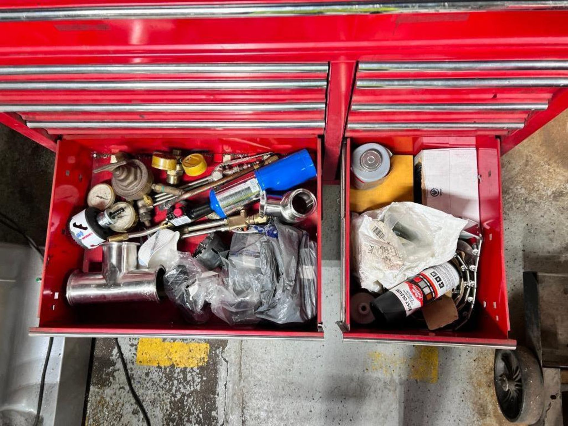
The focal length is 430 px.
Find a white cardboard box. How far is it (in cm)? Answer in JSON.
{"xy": [450, 180], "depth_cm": 94.2}
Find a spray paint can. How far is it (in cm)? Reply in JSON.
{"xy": [414, 292], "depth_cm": 86.5}
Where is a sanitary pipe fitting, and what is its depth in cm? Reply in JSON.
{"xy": [117, 279], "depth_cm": 95.7}
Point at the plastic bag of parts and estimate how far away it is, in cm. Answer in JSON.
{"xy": [400, 242], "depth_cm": 88.5}
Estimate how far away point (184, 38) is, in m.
0.622
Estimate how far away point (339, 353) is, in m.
1.138
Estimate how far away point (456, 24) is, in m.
0.596
